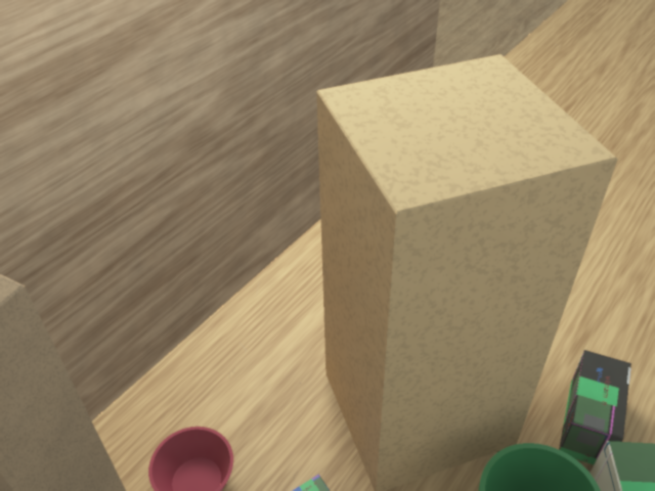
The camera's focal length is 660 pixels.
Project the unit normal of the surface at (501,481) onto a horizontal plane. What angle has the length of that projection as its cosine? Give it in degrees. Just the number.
11

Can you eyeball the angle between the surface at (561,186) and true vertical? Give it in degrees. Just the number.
0

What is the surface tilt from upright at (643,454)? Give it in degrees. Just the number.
90

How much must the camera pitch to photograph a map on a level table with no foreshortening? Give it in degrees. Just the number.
46

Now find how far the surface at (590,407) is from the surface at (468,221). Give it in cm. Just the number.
21.6

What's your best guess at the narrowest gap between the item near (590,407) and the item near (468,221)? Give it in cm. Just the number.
2.7

